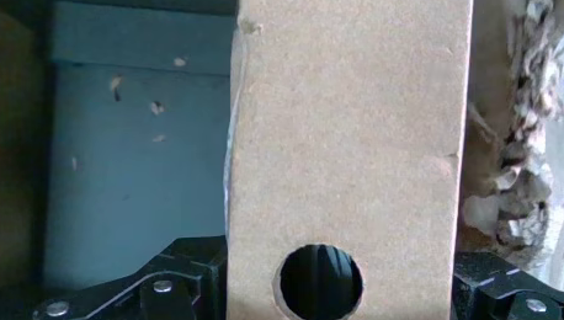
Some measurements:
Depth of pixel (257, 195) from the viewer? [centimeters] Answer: The distance from the camera to pixel (257, 195) is 12.1 cm.
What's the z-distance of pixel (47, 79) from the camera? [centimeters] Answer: Pixel (47, 79) lies at roughly 41.1 cm from the camera.
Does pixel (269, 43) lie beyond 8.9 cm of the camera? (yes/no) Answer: yes
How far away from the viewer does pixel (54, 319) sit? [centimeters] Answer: Relative to the camera, pixel (54, 319) sits at a depth of 10.2 cm.
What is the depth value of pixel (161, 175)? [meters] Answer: Pixel (161, 175) is at a depth of 0.393 m.
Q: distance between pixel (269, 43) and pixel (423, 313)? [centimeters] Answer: distance from pixel (269, 43) to pixel (423, 313) is roughly 6.9 cm
